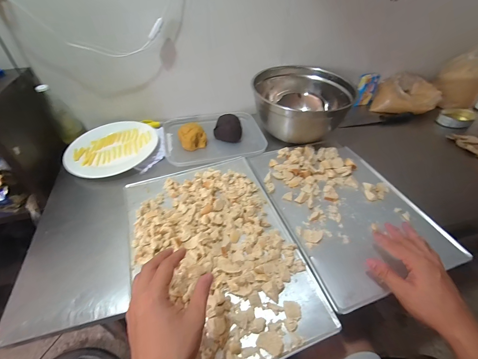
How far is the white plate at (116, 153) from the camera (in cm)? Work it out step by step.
Endpoints: (63, 166), (157, 134)
Physical size ≈ 30.2 cm
Size in the image = √((157 − 63)² + (166 − 134)²) = 99 px
Focal length ≈ 230 px
Distance = focal length × physical size / size in the image = 230 × 30.2 / 99 = 70.2 cm
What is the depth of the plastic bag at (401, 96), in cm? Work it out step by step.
Endpoints: (374, 96), (442, 97)
Physical size ≈ 26.2 cm
Size in the image = √((442 − 374)² + (97 − 96)²) = 68 px
Distance = focal length × physical size / size in the image = 230 × 26.2 / 68 = 88.6 cm
